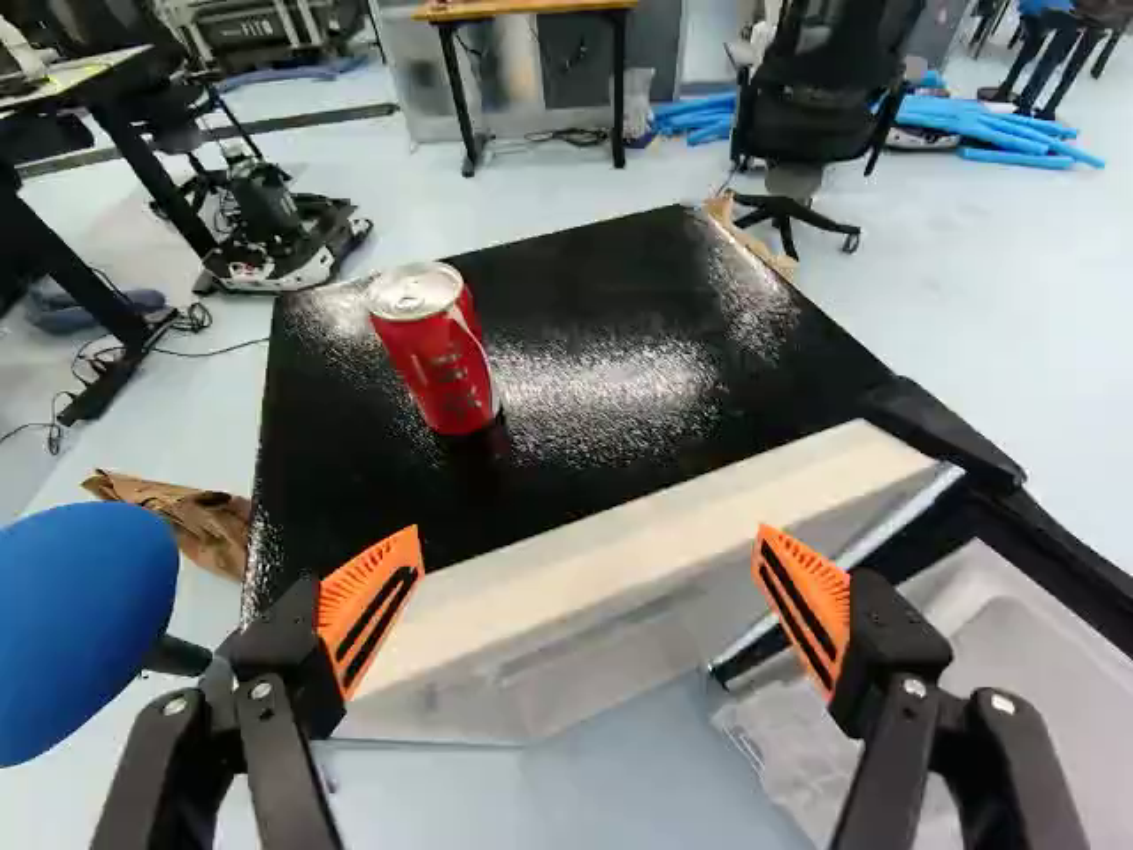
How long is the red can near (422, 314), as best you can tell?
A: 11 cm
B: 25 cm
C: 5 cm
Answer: A: 11 cm
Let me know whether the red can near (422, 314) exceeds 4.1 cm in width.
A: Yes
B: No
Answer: A: Yes
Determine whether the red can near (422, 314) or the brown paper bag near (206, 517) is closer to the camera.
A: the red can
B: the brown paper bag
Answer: A: the red can
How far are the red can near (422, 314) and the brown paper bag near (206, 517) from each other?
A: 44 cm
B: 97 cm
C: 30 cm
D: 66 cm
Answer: B: 97 cm
